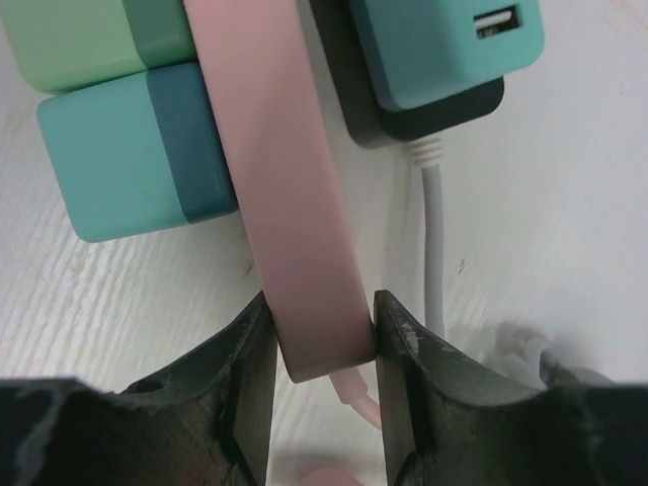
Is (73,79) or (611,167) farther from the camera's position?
(611,167)

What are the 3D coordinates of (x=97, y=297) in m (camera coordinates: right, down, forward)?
(-0.079, 0.019, 0.154)

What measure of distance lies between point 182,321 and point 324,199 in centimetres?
7.8

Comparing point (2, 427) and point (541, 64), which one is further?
point (541, 64)

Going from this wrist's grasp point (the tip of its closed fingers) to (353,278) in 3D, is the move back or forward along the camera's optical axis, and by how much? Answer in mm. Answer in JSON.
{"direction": "back", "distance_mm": 25}

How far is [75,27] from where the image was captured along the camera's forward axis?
0.364 feet

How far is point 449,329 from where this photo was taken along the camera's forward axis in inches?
7.54

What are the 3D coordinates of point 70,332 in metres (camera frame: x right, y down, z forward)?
(-0.088, 0.031, 0.153)

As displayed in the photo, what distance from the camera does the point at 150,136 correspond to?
0.389ft

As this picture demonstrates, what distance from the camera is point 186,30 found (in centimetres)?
11.2

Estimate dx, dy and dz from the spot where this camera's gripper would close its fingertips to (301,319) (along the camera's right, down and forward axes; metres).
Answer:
(-0.008, 0.003, -0.024)

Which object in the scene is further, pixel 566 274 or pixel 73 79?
pixel 566 274

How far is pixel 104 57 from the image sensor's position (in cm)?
11.2

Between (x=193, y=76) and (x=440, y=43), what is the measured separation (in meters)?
0.065

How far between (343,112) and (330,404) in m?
0.118

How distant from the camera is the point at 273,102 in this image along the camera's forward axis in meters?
0.114

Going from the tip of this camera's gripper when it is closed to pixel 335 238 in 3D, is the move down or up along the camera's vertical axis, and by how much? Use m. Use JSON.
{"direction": "up", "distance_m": 0.020}

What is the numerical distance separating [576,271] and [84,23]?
0.216 meters

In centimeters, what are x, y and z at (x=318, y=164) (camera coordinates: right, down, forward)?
(-0.1, -2.1, 11.9)

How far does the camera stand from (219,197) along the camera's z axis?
0.403 ft

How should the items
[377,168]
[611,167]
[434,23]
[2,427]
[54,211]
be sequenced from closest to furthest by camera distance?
[2,427] < [434,23] < [54,211] < [377,168] < [611,167]

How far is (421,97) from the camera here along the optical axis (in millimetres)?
124

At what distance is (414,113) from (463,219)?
0.063 m

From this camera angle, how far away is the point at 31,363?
15.2 cm

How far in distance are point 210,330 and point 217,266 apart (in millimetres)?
25

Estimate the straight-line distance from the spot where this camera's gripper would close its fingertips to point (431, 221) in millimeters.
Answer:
59

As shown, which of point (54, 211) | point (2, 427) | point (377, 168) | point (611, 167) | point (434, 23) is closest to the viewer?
point (2, 427)
